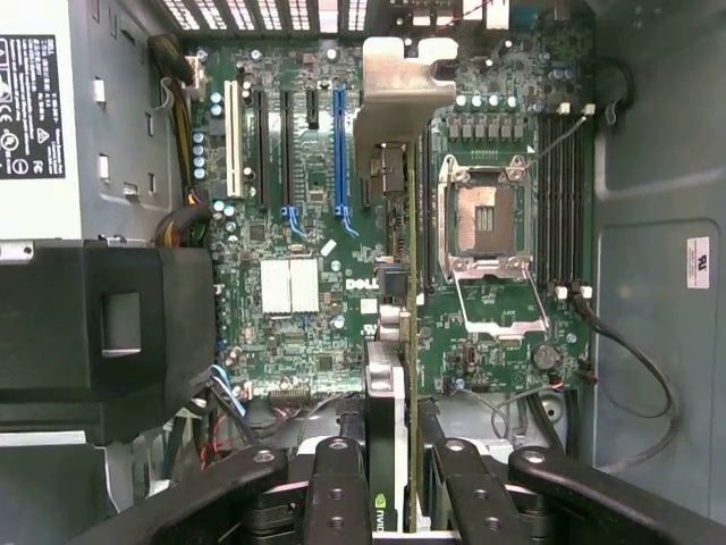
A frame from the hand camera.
What depth would a depth sensor at the camera report for the green motherboard at (295, 284) (centimetres)? Tell me briefly.
Answer:
About 34.9 cm.
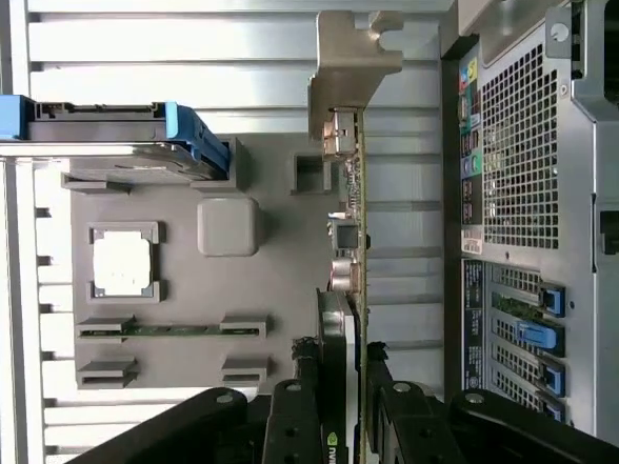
What depth would a depth sensor at the camera report for the gpu at (355, 240) (centimetres)? Tell me briefly.
Answer:
About 14.8 cm.
